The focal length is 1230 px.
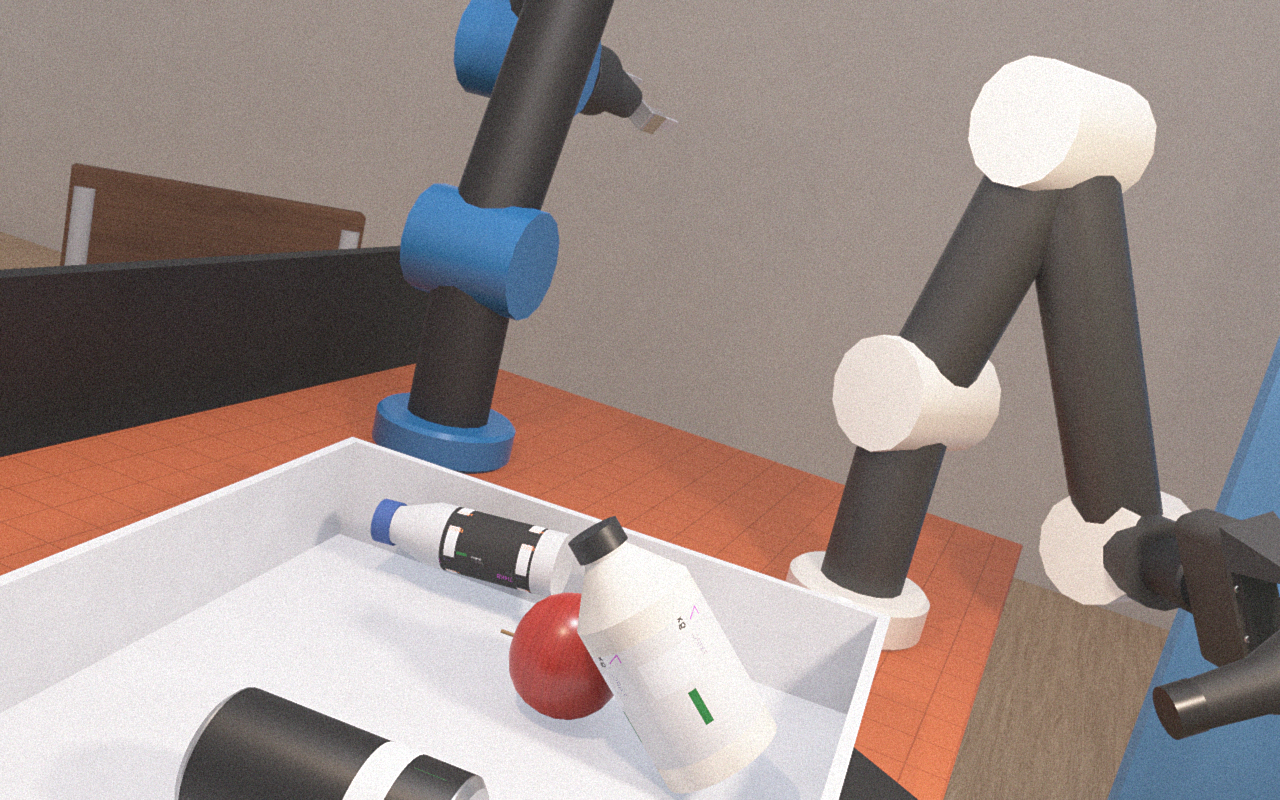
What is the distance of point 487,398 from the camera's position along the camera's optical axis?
112.2 cm

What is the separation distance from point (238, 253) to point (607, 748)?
1369 mm

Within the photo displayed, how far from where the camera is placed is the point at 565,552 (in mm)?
811

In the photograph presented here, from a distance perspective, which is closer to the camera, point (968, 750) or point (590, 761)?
point (590, 761)

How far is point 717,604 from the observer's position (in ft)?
2.72

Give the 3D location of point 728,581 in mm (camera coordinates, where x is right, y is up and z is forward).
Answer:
(59, -121, 823)

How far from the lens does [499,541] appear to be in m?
0.80

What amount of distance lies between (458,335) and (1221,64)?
291.9 centimetres

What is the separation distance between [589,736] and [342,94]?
389.4cm

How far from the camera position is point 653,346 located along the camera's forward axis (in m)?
3.99

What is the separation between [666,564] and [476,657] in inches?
6.89

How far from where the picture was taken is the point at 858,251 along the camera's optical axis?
12.183 feet

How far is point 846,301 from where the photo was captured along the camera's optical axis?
374.9 centimetres

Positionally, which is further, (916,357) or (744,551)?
(744,551)

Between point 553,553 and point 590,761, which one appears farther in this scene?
point 553,553

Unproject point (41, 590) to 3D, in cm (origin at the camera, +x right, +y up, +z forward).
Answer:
(-29.4, -9.3, 60.5)

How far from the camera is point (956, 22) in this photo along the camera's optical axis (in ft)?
11.54

